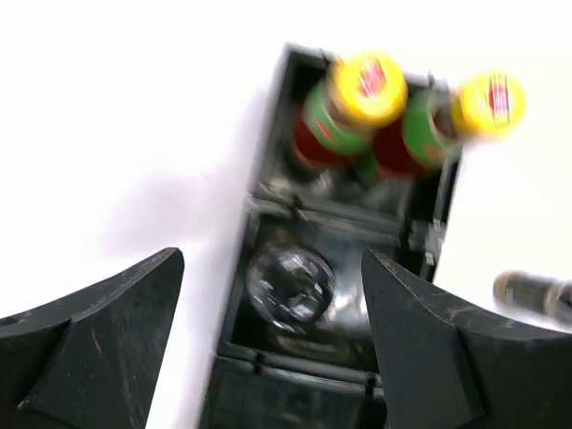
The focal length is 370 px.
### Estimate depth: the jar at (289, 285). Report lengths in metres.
0.237 m.

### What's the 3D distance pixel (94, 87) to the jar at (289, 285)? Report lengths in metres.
0.267 m.

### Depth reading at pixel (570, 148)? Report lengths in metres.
0.376 m.

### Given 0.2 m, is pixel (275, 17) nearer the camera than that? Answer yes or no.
No.

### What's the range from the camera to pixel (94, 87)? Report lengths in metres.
0.342 m.

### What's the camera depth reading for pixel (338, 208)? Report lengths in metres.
0.280 m.

